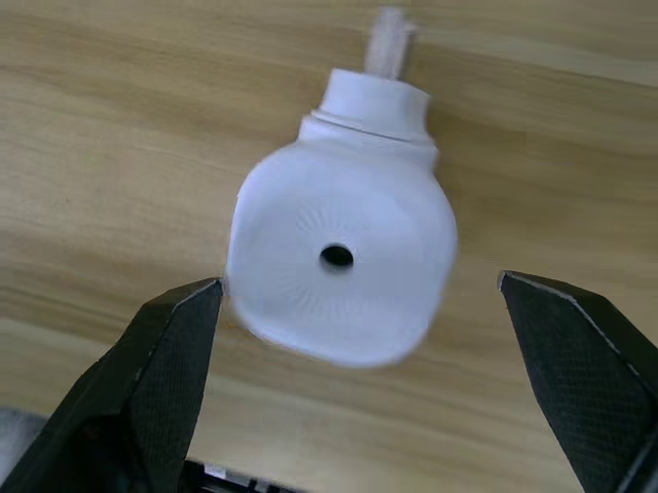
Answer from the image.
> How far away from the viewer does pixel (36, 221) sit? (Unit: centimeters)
about 15 centimeters
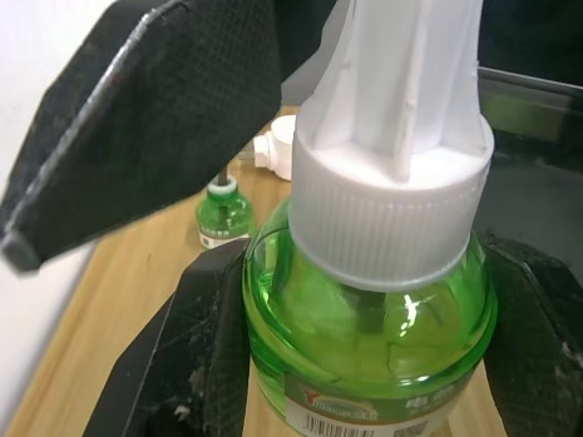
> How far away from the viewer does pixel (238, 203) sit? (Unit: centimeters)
about 38 centimeters
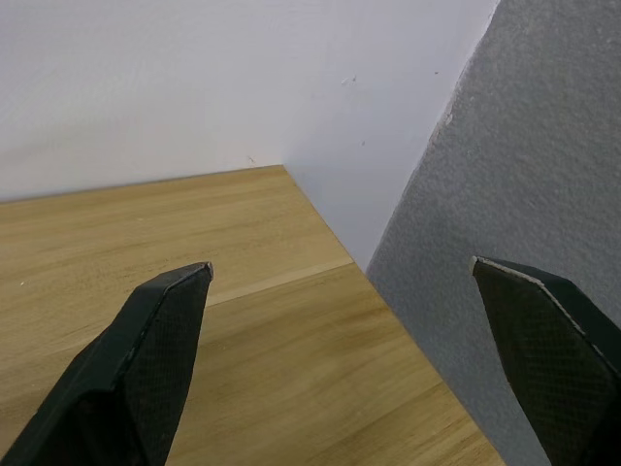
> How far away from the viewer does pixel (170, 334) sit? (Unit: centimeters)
about 7 centimeters
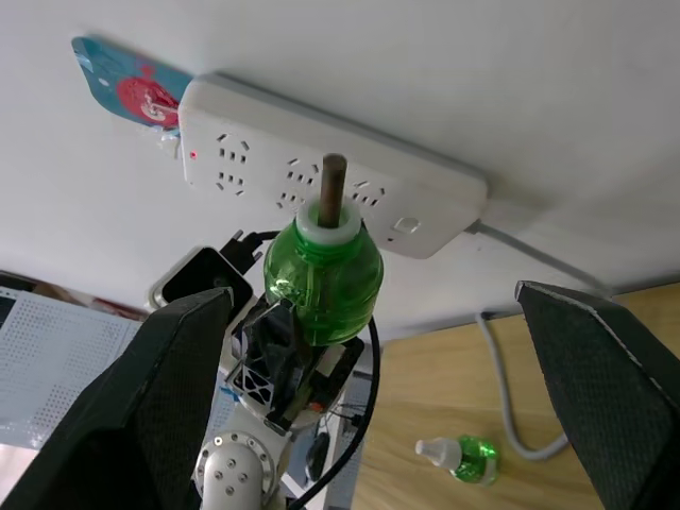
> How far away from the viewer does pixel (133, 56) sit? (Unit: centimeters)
about 23 centimeters
